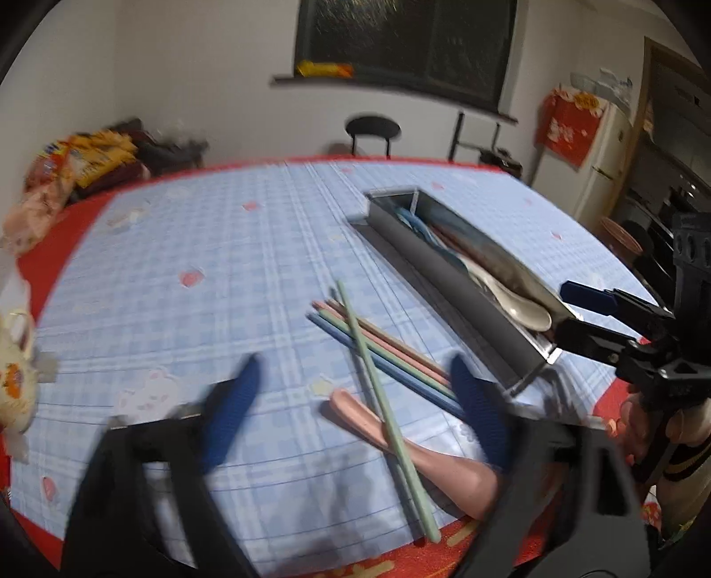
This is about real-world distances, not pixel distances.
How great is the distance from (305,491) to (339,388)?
79 mm

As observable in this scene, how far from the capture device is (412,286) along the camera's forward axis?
0.913 ft

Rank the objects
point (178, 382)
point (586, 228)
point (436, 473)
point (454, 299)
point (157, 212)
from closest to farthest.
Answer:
point (436, 473) → point (178, 382) → point (454, 299) → point (157, 212) → point (586, 228)

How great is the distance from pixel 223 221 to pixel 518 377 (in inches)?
15.32

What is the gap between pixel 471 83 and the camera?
129.9cm

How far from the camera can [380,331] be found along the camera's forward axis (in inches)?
8.84

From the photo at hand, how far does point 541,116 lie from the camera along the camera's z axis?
140.8cm

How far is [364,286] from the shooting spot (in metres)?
0.270

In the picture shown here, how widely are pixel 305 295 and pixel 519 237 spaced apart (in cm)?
37.2

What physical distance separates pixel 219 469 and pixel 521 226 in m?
0.547

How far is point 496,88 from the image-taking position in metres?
1.348

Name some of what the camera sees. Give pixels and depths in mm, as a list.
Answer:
- chopsticks [381,351]: 208 mm

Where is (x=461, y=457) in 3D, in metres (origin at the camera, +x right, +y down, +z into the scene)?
(0.069, 0.112, 0.144)

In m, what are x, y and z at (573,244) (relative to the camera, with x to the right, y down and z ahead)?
(0.452, -0.085, 0.432)

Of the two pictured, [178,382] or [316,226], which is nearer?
[178,382]

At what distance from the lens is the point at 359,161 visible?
0.575 metres

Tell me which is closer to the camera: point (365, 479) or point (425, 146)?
point (365, 479)

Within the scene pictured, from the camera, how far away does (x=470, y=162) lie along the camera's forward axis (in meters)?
1.562
